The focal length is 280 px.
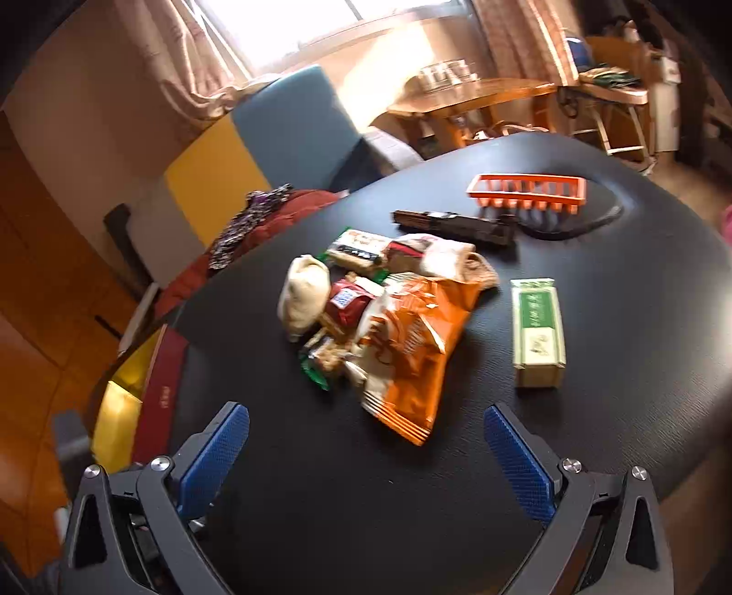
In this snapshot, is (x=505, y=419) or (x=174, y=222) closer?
(x=505, y=419)

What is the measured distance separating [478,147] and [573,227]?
28.8 centimetres

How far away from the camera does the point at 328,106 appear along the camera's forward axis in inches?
29.92

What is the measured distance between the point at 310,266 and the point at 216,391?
19.4 centimetres

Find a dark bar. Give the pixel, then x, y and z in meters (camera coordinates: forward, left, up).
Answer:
[457,224], at (0.268, -0.096, 0.100)

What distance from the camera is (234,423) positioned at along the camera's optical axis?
0.314ft

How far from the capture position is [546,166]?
300 millimetres

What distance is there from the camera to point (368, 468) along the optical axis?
17.7 cm

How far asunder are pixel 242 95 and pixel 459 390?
3.914 feet

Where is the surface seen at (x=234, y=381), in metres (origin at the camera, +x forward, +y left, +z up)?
(0.300, 0.153, -0.071)

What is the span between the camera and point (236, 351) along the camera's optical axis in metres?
0.337

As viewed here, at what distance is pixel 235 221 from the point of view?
82.6cm

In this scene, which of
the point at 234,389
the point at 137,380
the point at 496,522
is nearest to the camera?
the point at 496,522

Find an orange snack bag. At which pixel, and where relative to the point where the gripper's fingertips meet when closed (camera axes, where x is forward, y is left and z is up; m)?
[412, 338], offset (0.041, -0.028, 0.026)

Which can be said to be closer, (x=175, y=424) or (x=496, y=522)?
(x=496, y=522)

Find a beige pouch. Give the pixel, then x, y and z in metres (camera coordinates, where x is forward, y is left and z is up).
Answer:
(304, 294), at (0.258, 0.057, 0.025)

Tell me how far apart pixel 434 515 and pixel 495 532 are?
0.133 ft

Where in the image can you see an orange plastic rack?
(526, 190)

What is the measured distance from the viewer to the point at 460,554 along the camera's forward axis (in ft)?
0.377

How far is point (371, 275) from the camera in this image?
297 mm

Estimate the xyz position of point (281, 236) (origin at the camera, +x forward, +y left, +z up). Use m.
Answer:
(0.506, 0.160, 0.161)
